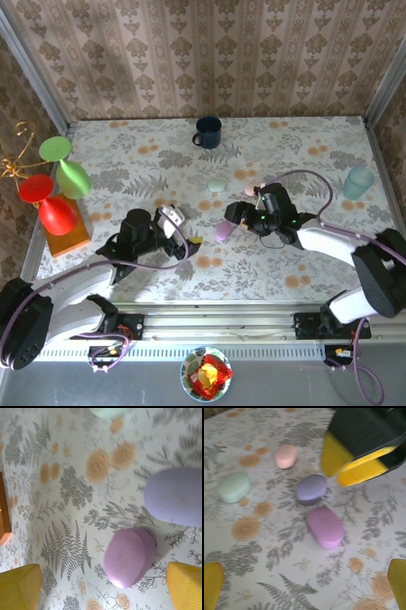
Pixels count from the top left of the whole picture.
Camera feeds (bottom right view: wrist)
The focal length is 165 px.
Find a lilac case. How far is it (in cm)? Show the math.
Location: (311, 488)
Endpoints: (304, 478), (318, 500)
Size in pixels = √((318 - 304)² + (500 - 478)²) = 26 px
Actual size ≈ 4.4 cm
Distance from the camera = focal length × actual size / size in pixels = 165 × 4.4 / 26 = 27.9 cm
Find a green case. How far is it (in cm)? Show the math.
Location: (234, 487)
Endpoints: (221, 497), (248, 476)
Size in pixels = √((248 - 221)² + (497 - 476)²) = 34 px
Actual size ≈ 5.6 cm
Distance from the camera = focal length × actual size / size in pixels = 165 × 5.6 / 34 = 27.2 cm
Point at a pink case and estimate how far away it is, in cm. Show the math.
Location: (286, 456)
Endpoints: (277, 451), (295, 460)
Size in pixels = √((295 - 277)² + (460 - 451)²) = 20 px
Actual size ≈ 4.1 cm
Distance from the camera = focal length × actual size / size in pixels = 165 × 4.1 / 20 = 33.8 cm
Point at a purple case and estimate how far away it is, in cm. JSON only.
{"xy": [324, 527], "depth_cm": 21.4}
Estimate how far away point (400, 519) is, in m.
0.25
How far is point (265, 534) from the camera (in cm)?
23.8
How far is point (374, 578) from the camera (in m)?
0.20
